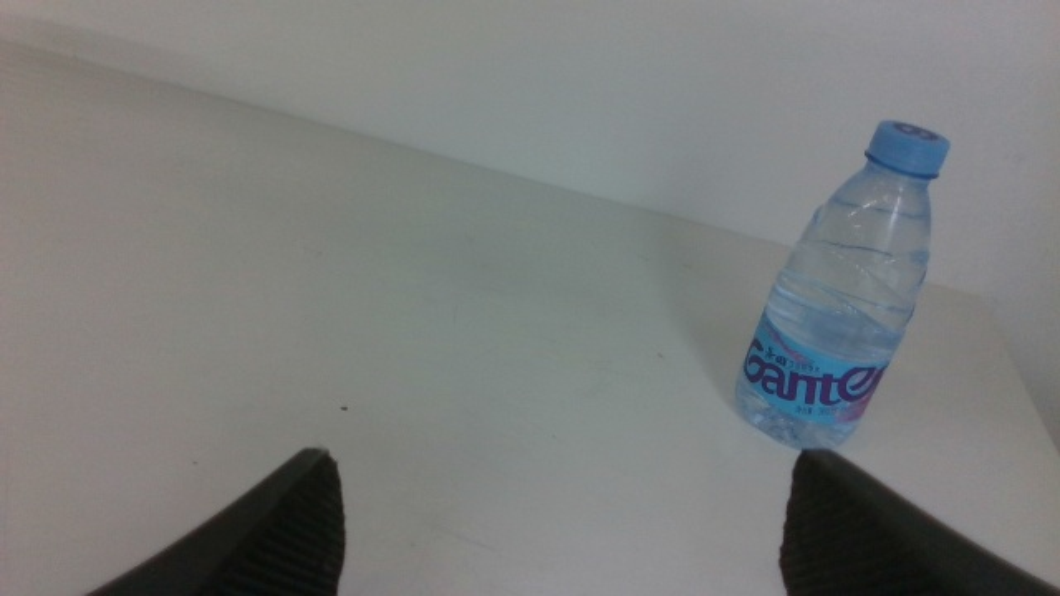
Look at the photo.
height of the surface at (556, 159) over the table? 2.2 cm.
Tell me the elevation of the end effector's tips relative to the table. 16.3 cm.
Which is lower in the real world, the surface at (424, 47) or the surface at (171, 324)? The surface at (171, 324).
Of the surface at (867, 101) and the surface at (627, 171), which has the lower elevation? The surface at (627, 171).
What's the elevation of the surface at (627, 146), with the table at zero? 4.8 cm.
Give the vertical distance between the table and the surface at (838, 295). 9.3 cm.
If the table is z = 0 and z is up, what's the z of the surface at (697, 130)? 7.6 cm.
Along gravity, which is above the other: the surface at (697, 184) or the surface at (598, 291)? The surface at (697, 184).
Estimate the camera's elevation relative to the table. 24.9 cm.
